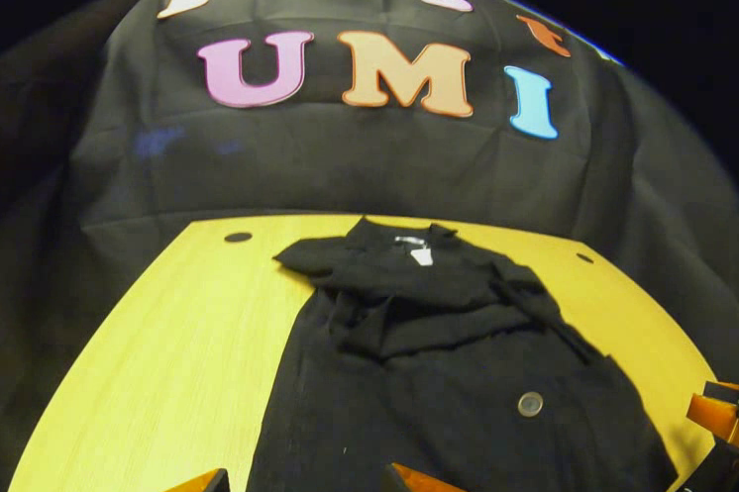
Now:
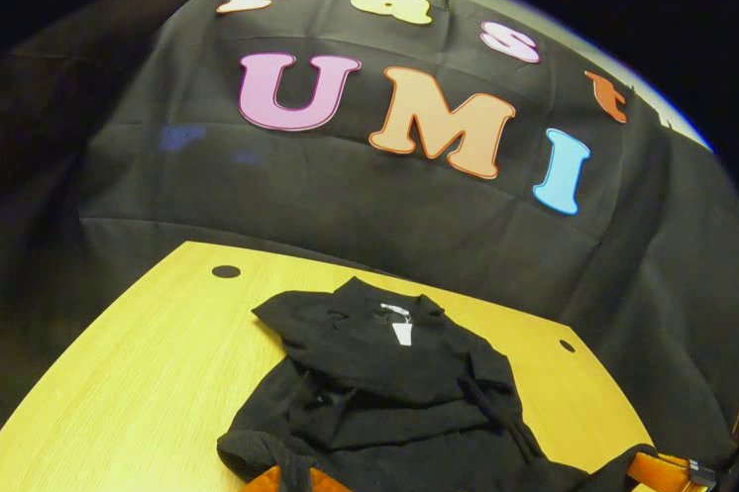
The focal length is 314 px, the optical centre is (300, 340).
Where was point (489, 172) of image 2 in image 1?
[465, 110]
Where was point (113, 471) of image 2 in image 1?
[162, 424]
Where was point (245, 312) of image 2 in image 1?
[265, 263]
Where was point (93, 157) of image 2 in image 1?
[79, 168]
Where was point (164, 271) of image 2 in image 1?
[177, 249]
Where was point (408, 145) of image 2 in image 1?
[381, 97]
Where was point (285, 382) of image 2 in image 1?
[321, 311]
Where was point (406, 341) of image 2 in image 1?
[427, 261]
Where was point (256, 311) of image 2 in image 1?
[276, 258]
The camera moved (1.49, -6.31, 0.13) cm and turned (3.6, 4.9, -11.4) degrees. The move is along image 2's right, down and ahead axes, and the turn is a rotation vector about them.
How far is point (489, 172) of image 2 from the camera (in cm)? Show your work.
Match in image 1: (465, 110)
Lens distortion: too large to triangulate
Depth ≈ 56.6 cm
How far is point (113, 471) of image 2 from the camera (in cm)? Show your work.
Match in image 1: (162, 424)
Lens distortion: too large to triangulate
Depth ≈ 21.5 cm
